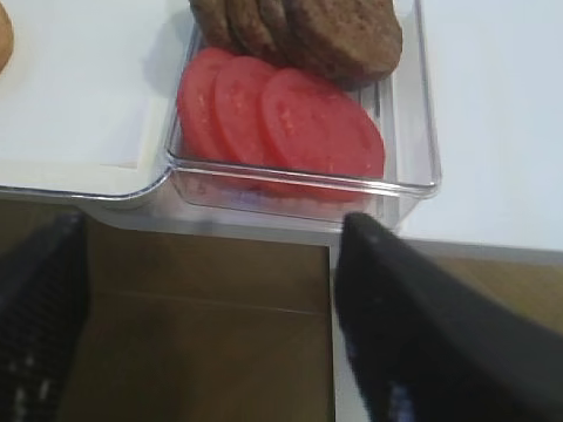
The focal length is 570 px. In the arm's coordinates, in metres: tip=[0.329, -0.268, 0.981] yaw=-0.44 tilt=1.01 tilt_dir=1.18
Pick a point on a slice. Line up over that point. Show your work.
Slice: pixel (203, 140)
Spot straight below the gripper: (241, 409)
Gap right in the picture ≈ -0.014 m
Gap up in the picture ≈ 0.114 m
Picture right, in the arm's axes = (cos(yaw), sin(yaw)) = (cos(-0.44), sin(-0.44)) = (0.905, -0.426)
Picture up, in the arm's axes = (-sin(yaw), cos(yaw)) = (0.426, 0.905)
Move = gap right × picture right + gap up × picture up = -0.014 × (0.905, -0.426) + 0.114 × (0.426, 0.905) = (0.036, 0.109) m
Goal = tip + move = (0.329, -0.268) + (0.036, 0.109) = (0.365, -0.159) m
Distance to move = √(0.036² + 0.109²) = 0.115 m
Already lined up (within 0.02 m)? 0.115 ≥ 0.02, so no
